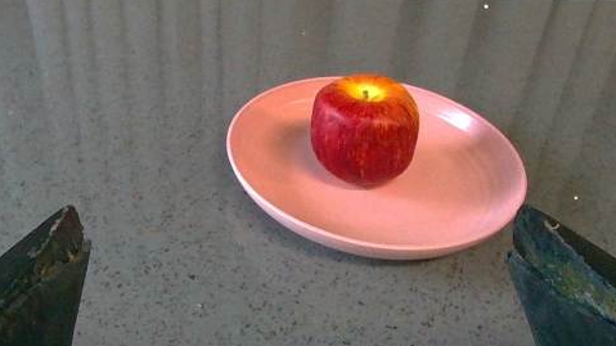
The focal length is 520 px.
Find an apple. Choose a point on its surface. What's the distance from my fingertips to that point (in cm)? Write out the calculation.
Where the fingertips would meet: at (287, 213), depth ≈ 10.2 cm
Apple: at (364, 130), depth ≈ 30.3 cm
Ahead = object depth − fingertip depth = 30.3 − 10.2 = 20.1 cm
Right of the fingertips ≈ 6.3 cm
Down from the fingertips ≈ -0.6 cm
Distance = √(ahead² + right² + down²) = √(20.1² + 6.3² + (-0.6)²) = 21.1 cm
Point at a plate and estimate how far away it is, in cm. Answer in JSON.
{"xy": [437, 220], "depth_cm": 31.3}
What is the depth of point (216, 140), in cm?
39.5
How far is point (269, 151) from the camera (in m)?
0.368
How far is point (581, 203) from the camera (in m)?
0.337
